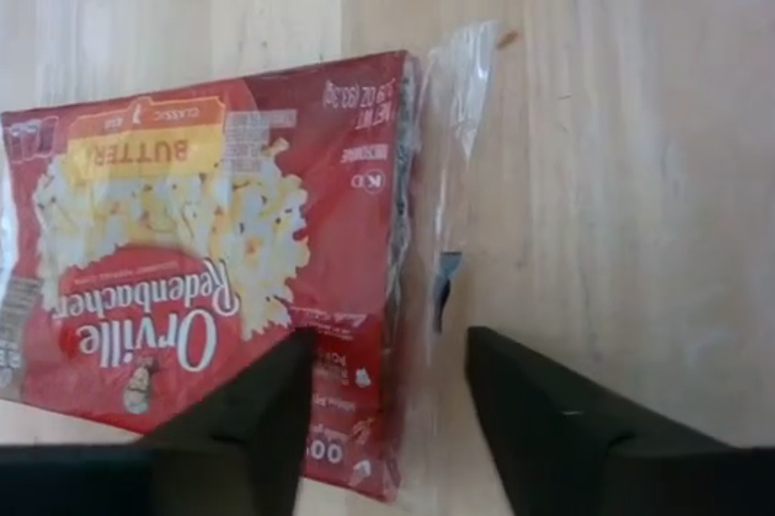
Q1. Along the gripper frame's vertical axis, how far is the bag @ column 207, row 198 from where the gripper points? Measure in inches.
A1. 1.2 in up

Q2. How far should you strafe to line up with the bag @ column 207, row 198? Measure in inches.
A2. 1.7 in left

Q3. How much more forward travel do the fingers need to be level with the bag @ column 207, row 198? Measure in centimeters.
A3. 1.6 cm

